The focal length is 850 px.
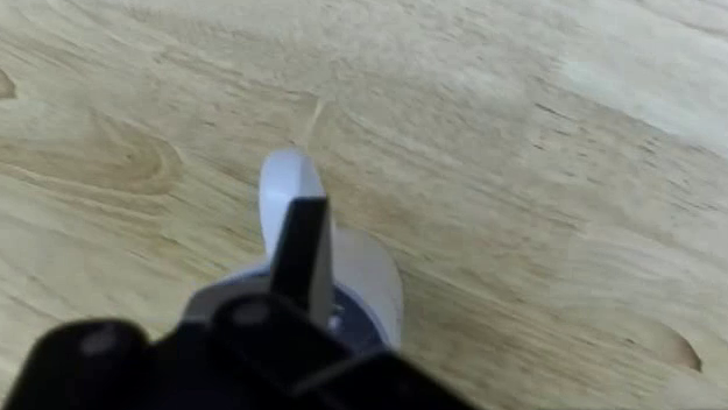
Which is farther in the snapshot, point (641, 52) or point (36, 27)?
point (36, 27)

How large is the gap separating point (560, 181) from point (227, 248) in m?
0.171

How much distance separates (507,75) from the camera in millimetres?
413

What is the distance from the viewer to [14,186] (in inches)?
17.74

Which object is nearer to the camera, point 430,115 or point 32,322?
point 430,115

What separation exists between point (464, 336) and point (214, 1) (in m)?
0.209

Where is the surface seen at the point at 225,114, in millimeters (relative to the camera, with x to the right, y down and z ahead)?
(-70, -46, 432)

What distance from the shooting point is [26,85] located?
443mm

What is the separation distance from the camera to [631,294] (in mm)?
421

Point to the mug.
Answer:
[372,271]

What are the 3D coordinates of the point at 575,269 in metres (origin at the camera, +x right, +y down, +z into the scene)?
(0.105, 0.032, 0.422)

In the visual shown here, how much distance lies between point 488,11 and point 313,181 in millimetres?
131

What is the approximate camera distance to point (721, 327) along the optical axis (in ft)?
1.372

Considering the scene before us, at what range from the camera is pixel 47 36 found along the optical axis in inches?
17.24

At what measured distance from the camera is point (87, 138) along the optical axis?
0.442m

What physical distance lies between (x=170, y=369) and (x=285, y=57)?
32.4cm

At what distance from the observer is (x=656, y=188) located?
1.352ft

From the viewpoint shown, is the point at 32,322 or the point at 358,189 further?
the point at 32,322
